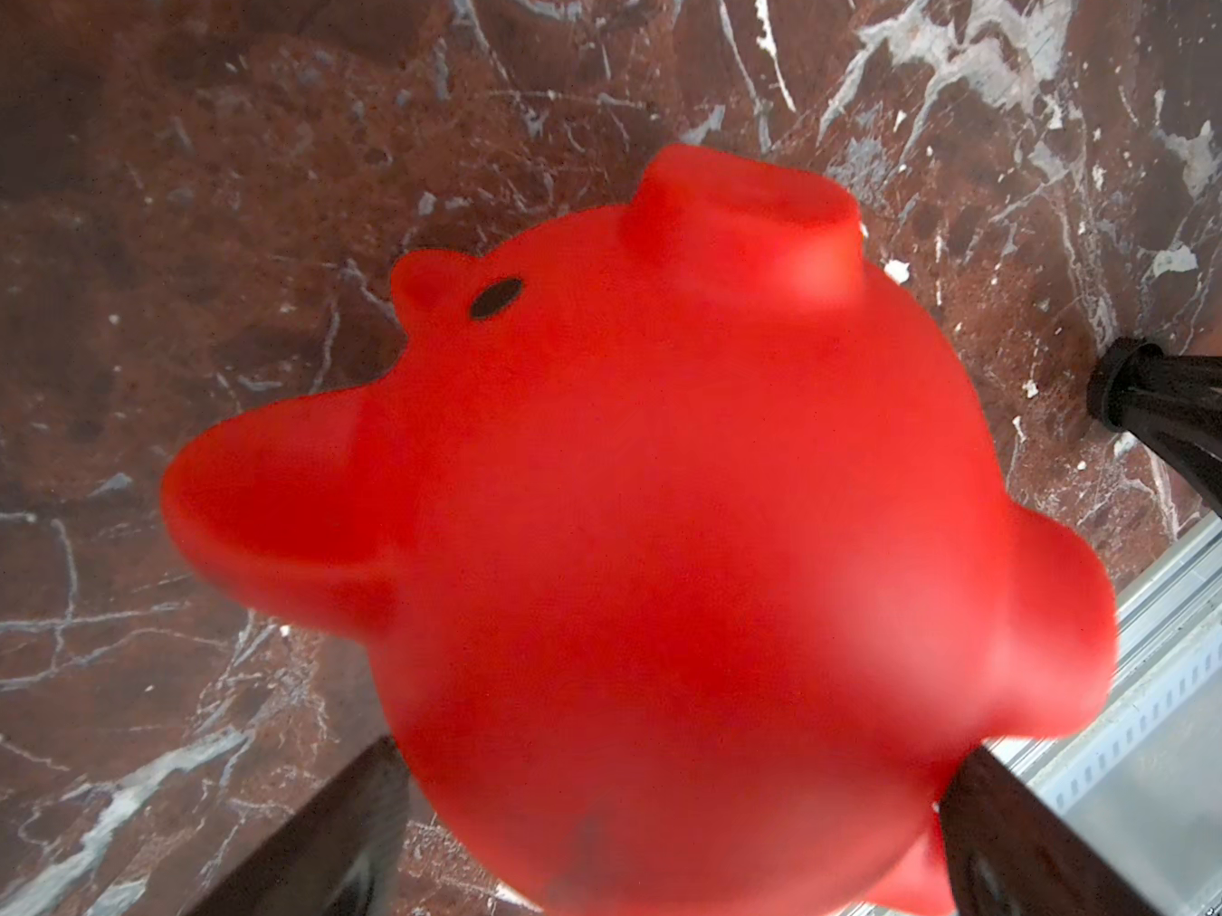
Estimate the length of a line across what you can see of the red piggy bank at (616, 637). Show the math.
Real size ≈ 8.9 cm
Opposite edges: (428, 800), (951, 347)
Apparent size = √((951 − 428)² + (800 − 347)²) = 692 px
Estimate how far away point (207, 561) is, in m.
0.075
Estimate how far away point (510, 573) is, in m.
0.069
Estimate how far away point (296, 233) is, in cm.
11.8
